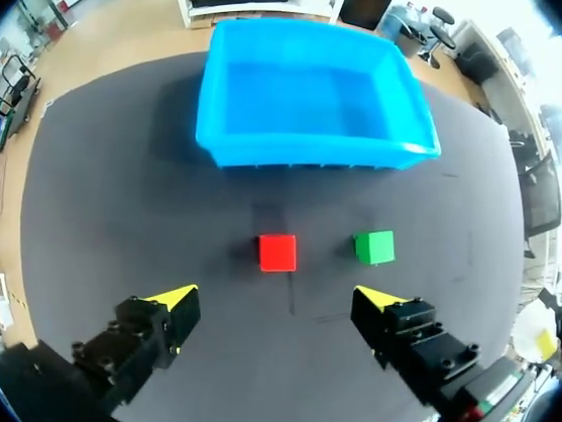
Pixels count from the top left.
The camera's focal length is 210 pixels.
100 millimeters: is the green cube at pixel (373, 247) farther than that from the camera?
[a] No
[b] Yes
b

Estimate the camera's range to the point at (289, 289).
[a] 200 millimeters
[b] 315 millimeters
a

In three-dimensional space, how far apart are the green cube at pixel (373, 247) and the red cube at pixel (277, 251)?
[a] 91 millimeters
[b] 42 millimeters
a

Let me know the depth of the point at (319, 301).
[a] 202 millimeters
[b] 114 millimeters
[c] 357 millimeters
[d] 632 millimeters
a

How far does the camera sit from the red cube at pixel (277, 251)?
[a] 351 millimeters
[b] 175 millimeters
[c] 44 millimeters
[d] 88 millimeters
b

